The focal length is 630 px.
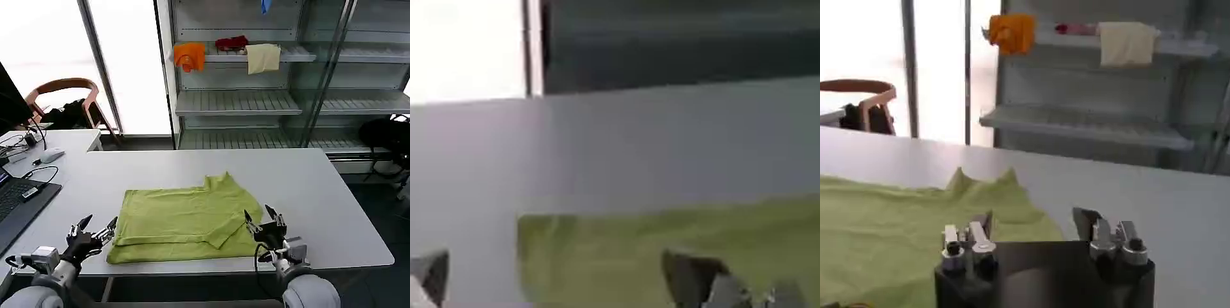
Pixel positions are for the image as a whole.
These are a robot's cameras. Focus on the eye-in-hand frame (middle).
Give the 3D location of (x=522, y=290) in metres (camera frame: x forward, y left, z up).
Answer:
(0.380, 0.057, -0.082)

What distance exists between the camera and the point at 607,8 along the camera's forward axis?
132.4cm

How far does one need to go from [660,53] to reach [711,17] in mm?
369

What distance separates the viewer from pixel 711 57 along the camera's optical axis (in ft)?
5.425

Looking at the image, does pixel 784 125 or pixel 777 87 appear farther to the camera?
pixel 777 87

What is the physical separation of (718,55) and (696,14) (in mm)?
395

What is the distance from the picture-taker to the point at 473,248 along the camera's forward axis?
42.0cm

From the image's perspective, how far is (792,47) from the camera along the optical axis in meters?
1.680

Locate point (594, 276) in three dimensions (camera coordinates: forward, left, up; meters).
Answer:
(0.395, 0.015, -0.076)

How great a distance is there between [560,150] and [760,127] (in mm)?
190

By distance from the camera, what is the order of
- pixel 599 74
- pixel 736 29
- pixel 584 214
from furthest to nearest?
pixel 599 74
pixel 736 29
pixel 584 214

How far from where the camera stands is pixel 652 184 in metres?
0.505

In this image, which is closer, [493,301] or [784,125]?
[493,301]

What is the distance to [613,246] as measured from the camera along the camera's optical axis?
0.423 m

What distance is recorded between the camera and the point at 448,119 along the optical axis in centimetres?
62.2

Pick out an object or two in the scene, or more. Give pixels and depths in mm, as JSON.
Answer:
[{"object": "shelves", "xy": [745, 4], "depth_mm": 1348}]

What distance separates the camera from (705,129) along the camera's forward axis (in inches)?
23.72

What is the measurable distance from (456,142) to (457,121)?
0.173 ft
